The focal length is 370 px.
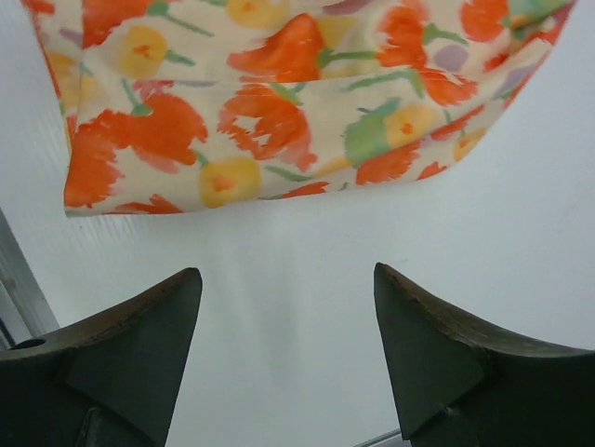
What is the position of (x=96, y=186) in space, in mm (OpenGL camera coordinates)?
(-85, 16, -150)

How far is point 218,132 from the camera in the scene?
0.533ft

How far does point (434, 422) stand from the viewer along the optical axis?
0.265 feet

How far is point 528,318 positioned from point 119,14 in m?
0.420

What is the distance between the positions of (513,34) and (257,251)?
0.647 feet

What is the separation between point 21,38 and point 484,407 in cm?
22.6

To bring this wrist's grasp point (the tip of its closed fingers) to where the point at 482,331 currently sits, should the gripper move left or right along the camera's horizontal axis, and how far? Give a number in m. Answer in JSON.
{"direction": "right", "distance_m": 0.045}

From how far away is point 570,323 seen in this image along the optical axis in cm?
38.5

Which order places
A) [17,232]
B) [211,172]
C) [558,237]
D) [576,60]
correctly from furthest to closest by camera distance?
[558,237], [576,60], [17,232], [211,172]

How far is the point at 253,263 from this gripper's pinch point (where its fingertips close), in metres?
0.101

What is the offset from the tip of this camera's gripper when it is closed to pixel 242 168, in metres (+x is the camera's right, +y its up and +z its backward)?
(-0.021, 0.045, -0.015)

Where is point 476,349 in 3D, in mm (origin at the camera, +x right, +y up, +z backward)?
(32, -22, -63)

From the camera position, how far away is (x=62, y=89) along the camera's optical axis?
0.573 feet

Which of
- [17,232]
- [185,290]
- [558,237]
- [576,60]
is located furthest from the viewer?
[558,237]

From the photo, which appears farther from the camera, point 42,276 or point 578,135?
point 578,135

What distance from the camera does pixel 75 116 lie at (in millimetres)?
180

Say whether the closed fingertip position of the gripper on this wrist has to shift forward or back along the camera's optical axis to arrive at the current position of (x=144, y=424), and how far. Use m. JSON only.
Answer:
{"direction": "back", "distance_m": 0.057}

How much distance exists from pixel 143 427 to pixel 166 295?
35mm

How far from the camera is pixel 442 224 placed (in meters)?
0.284

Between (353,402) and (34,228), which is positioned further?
(353,402)

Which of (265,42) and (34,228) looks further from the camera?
(34,228)

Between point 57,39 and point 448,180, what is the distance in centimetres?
25.4

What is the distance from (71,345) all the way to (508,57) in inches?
9.06

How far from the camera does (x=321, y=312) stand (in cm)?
28.1

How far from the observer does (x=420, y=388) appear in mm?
90

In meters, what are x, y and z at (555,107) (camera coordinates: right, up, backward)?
(0.198, 0.090, -0.272)

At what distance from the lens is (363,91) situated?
16.9 cm
